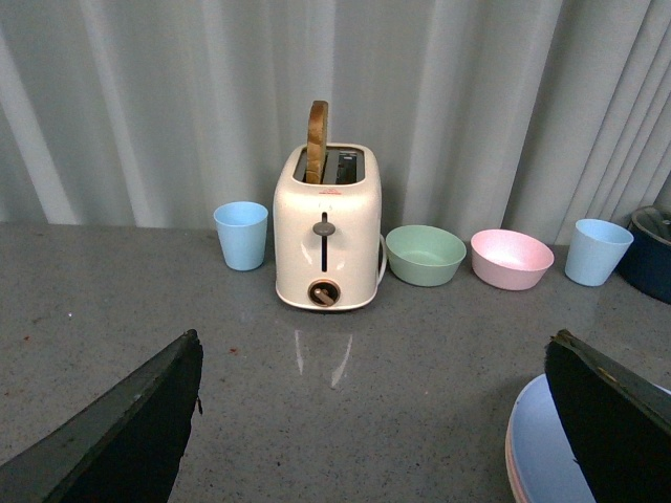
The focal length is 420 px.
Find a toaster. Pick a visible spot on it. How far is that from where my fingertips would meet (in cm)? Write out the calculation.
Where the fingertips would meet: at (371, 345), depth ≈ 10.2 cm
Toaster: at (327, 220), depth ≈ 45.9 cm
Forward = object depth − fingertip depth = 45.9 − 10.2 = 35.7 cm
Right of the fingertips ≈ -1.7 cm
Down from the fingertips ≈ -6.2 cm
Distance = √(forward² + right² + down²) = √(35.7² + (-1.7)² + (-6.2)²) = 36.3 cm
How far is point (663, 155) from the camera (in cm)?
62.5
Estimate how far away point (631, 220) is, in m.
0.63
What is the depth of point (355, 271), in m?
0.50
